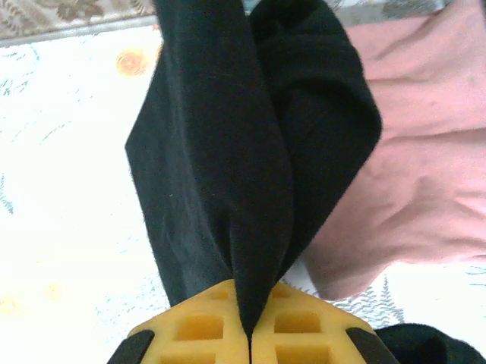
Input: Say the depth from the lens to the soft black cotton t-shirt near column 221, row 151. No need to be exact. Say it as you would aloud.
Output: Nine centimetres
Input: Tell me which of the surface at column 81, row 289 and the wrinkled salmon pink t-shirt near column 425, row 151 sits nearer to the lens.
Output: The wrinkled salmon pink t-shirt near column 425, row 151
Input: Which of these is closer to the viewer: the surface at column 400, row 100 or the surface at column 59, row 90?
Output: The surface at column 400, row 100
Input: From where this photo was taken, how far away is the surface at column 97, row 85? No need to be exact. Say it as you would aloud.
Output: Thirty-one centimetres
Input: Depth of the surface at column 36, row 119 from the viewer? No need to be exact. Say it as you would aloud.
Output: Thirty-one centimetres
